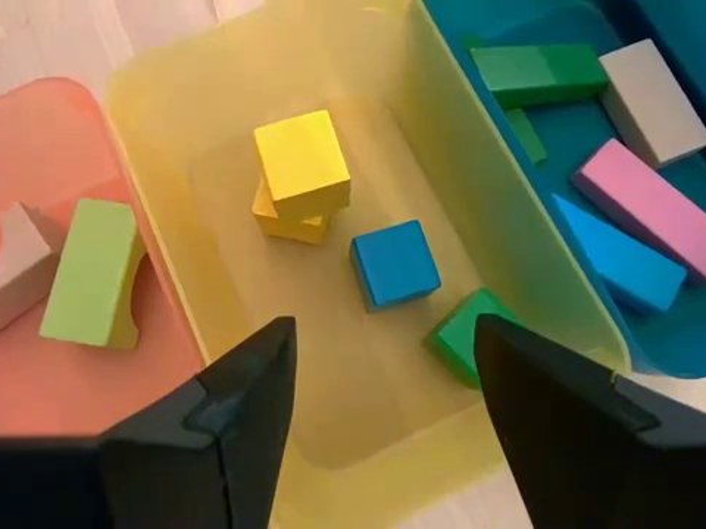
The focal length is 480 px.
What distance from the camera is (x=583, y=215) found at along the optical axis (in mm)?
217

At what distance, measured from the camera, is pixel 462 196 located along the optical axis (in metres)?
0.220

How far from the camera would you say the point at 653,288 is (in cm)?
21.0

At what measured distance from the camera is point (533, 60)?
0.724 feet

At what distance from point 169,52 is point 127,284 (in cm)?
9.4

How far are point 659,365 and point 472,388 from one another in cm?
7.3

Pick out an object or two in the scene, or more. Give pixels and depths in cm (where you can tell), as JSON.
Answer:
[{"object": "yellow bin", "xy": [309, 382], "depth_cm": 21.5}, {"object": "green block", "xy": [471, 334]}, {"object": "blue cube", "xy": [393, 265], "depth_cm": 19.5}]

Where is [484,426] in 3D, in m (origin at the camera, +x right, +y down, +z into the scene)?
(0.052, 0.064, 0.189)

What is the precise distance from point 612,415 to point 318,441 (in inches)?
6.49

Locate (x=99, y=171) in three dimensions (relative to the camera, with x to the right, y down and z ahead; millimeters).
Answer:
(-123, -45, 227)

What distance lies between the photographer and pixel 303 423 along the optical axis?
211 mm

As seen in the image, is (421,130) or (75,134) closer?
(75,134)

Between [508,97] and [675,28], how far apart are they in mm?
90

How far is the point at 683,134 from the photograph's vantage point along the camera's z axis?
0.741 feet

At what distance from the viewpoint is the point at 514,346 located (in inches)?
3.46

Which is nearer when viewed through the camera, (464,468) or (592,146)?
(464,468)

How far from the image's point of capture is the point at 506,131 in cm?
17.3

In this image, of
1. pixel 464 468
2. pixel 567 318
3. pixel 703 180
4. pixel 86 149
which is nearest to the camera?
pixel 464 468
